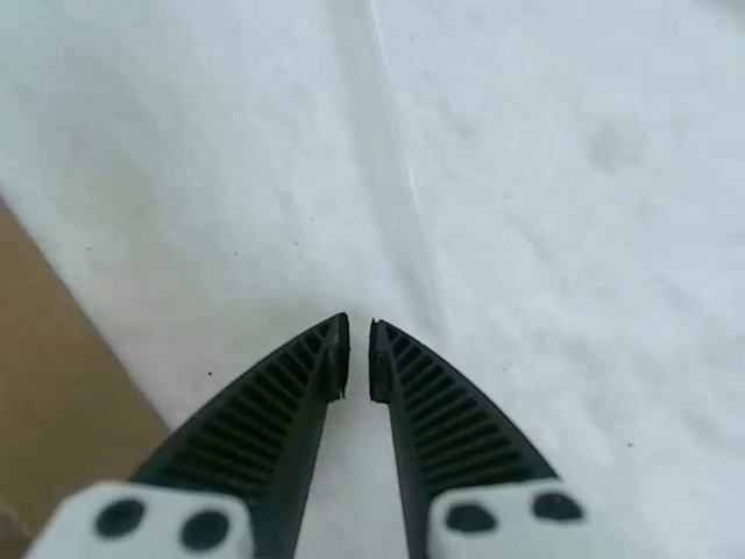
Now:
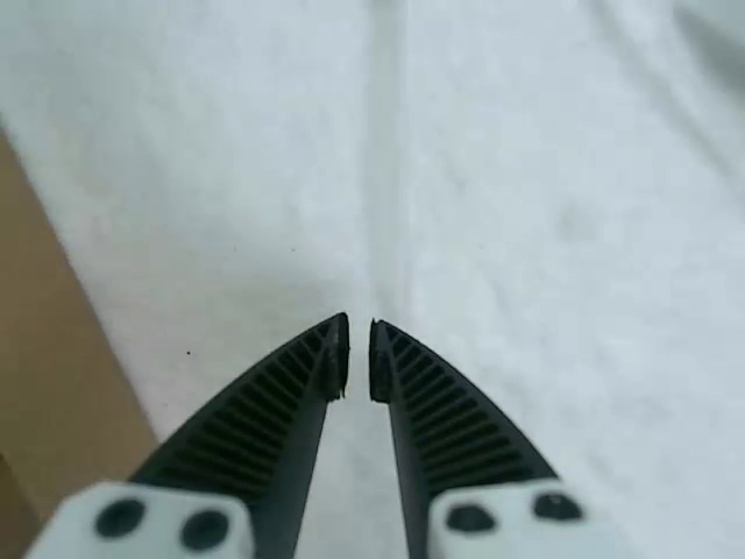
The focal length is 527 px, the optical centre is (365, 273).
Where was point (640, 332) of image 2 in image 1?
[717, 259]
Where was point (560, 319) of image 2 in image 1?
[616, 261]
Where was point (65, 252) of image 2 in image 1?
[64, 285]
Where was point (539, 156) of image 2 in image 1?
[556, 74]
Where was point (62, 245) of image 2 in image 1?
[59, 278]
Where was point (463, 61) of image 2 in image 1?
out of view
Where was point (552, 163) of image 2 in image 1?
[573, 79]
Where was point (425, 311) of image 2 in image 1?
[456, 280]
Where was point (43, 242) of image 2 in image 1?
[37, 279]
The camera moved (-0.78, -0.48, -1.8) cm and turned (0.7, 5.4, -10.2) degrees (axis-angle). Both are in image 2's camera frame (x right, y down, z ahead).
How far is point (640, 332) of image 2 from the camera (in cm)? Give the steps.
Match in image 1: (717, 259)
Lens distortion: small
With the camera's turn undone = (717, 259) rotated by (-0.7, -5.4, 10.2) degrees = (646, 321)
Shift in y = 321 - 332 = -11 px
Pixels from centre = 321 - 273 = 48 px
Depth = (focal length * move down - pixels from centre * move ahead) / shift = (527 * (-0.48) - 48 * (-1.8)) / (-11) = (-252.96 - (-86.4)) / (-11) = -166.56 / (-11) = 15.1 cm
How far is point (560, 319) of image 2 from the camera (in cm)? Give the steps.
Match in image 1: (616, 261)
Lens distortion: small
With the camera's turn undone = (616, 261) rotated by (-0.7, -5.4, 10.2) degrees = (556, 306)
Shift in y = 306 - 319 = -13 px
Pixels from centre = 306 - 273 = 33 px
Depth = (focal length * move down - pixels from centre * move ahead) / shift = (527 * (-0.48) - 33 * (-1.8)) / (-13) = (-252.96 - (-59.4)) / (-13) = -193.56 / (-13) = 14.9 cm
